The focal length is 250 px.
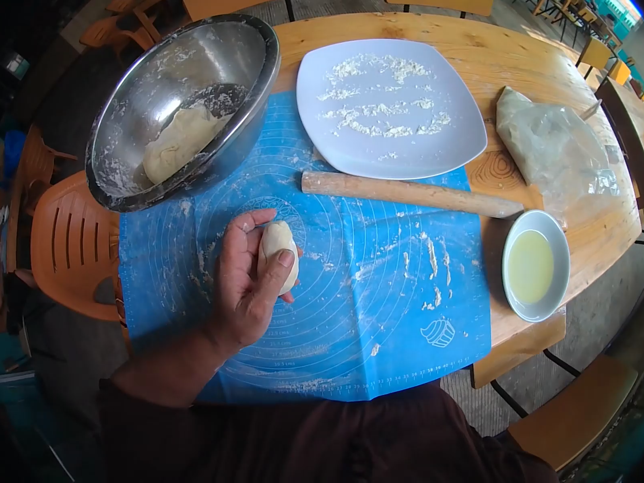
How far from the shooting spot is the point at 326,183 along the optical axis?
25.1 centimetres

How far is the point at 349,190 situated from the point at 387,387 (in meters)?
0.225

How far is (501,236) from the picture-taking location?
0.251 meters

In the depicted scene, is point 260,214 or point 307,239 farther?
point 307,239

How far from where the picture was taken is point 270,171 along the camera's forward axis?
0.279 meters

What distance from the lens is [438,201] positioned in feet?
0.790

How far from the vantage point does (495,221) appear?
25.1cm

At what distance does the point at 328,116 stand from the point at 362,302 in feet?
0.724

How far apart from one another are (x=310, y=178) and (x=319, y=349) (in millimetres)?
184

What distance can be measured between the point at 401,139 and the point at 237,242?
8.56 inches

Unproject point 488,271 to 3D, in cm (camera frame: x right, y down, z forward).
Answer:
(19.9, 3.7, 24.7)

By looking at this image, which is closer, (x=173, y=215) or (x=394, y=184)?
(x=394, y=184)

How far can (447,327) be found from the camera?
24.5cm

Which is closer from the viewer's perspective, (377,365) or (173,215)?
(377,365)

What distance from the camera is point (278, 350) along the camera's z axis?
258 mm

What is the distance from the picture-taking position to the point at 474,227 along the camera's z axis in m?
0.252

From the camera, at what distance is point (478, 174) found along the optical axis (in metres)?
0.261

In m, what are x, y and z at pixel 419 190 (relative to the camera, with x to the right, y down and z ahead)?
(0.101, -0.053, 0.242)

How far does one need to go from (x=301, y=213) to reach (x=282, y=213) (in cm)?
2.2

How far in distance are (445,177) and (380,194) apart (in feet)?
0.306

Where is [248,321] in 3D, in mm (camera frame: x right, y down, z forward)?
(-63, 68, 195)
